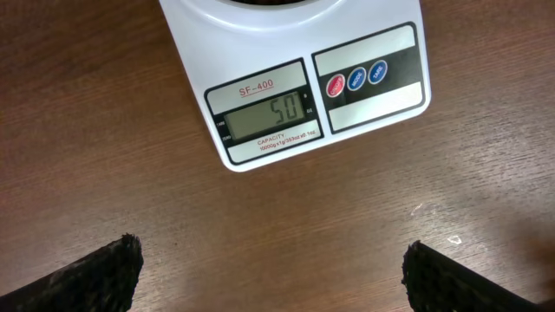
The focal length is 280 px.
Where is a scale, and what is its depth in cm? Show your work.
Location: (307, 68)
Opposite edges: (191, 85), (429, 85)
Size in pixels = 429 - 191 = 238 px
Physical size ~ 15.9 cm
Depth = focal length * physical size / size in pixels = 280 * 15.9 / 238 = 18.7 cm
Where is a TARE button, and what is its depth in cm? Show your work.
Location: (378, 69)
Opposite edges: (371, 82), (385, 61)
Size in pixels = sqrt((385 - 371)**2 + (82 - 61)**2) = 25 px
Physical size ~ 1.6 cm
Depth = focal length * physical size / size in pixels = 280 * 1.6 / 25 = 17.9 cm
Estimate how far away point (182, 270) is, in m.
0.233
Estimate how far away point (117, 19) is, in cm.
19.1
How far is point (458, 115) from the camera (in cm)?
21.2
